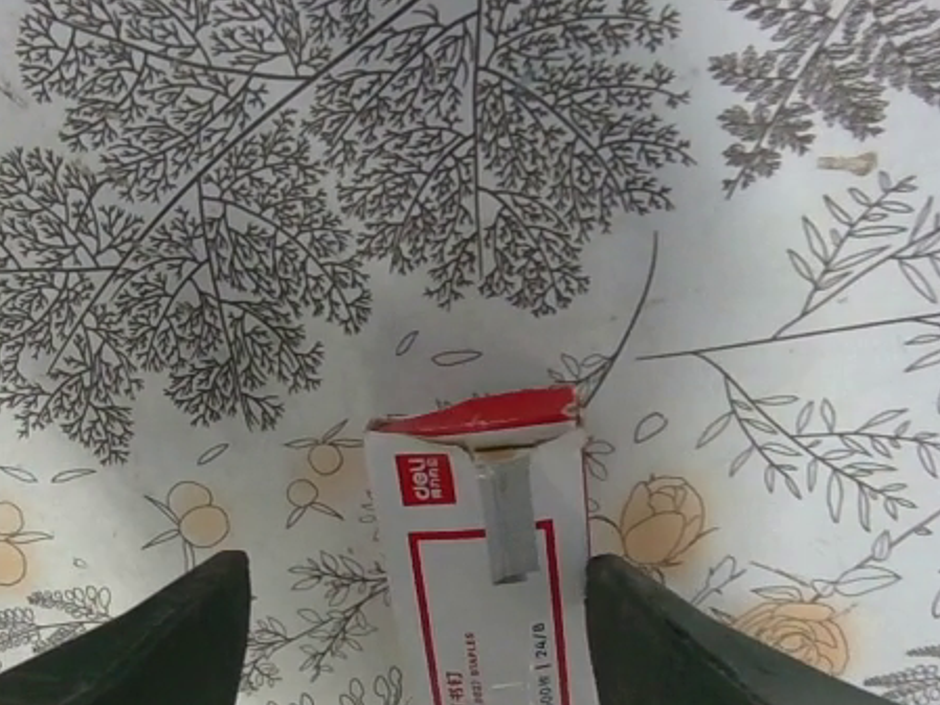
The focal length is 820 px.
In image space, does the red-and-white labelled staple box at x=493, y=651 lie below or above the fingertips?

Below.

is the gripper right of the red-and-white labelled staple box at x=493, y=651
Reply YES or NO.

NO.

